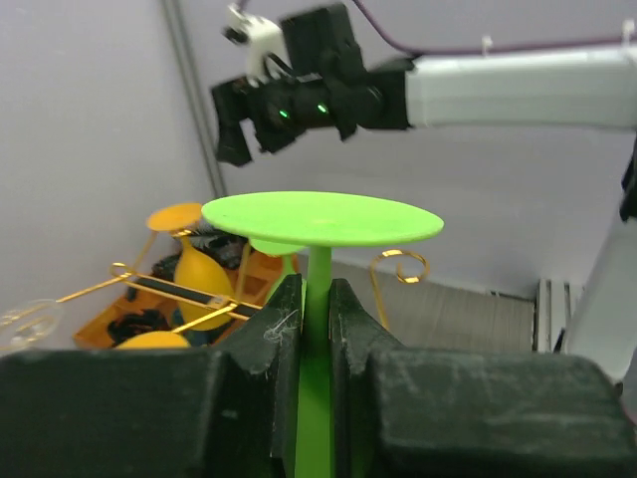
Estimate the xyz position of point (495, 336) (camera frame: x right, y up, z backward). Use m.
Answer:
(0.292, -0.158, -0.640)

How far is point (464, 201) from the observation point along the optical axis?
2.347 ft

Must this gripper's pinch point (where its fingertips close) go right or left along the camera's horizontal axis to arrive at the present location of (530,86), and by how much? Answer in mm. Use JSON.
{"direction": "right", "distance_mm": 167}

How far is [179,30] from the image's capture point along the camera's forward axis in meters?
0.750

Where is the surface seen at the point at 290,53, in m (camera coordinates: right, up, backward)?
(-0.029, 0.192, -0.397)

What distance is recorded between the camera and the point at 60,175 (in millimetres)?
623

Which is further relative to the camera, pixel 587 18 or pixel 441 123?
pixel 587 18

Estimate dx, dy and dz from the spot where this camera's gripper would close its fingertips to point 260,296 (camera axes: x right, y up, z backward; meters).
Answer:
(-0.106, -0.087, -0.578)

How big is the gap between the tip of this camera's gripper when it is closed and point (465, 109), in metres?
0.259

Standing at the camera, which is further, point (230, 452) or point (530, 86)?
point (530, 86)

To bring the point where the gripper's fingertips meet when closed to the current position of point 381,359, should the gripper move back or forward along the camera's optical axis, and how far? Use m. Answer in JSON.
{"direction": "back", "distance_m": 0.108}

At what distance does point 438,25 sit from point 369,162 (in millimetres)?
257

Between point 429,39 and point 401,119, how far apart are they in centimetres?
32.6

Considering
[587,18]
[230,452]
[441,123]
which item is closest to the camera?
[230,452]

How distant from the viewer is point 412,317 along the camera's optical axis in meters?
0.693

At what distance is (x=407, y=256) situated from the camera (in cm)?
82.6

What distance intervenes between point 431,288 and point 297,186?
35.6 cm

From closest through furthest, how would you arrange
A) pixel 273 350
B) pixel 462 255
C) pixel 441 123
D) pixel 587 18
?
pixel 273 350 → pixel 441 123 → pixel 587 18 → pixel 462 255

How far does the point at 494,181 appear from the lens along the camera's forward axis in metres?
0.671

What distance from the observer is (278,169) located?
0.859 metres

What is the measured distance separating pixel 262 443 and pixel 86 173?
0.729m

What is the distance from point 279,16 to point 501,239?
566 millimetres

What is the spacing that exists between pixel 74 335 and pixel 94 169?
0.296 meters

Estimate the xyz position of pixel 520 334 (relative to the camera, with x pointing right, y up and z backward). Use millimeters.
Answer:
(333, -154, -639)

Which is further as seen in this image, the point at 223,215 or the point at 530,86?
the point at 530,86

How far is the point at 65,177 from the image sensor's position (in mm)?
630

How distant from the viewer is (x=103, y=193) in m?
0.695
